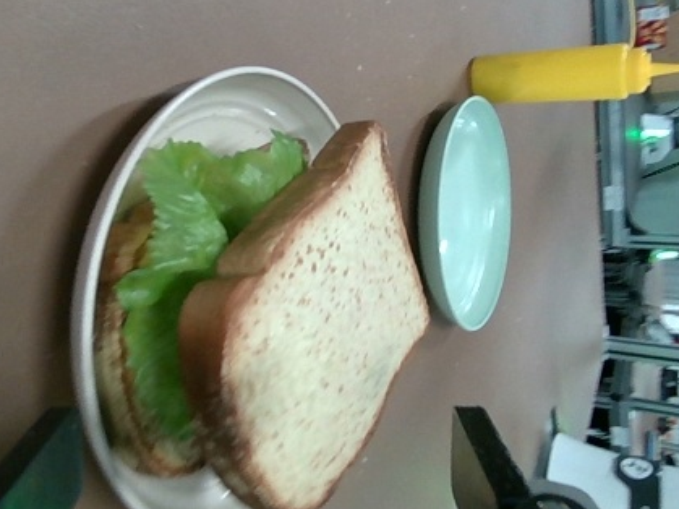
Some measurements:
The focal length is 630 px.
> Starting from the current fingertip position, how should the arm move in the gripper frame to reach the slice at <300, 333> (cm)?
Right by 0.7 centimetres, up by 0.2 centimetres, forward by 6.3 centimetres.
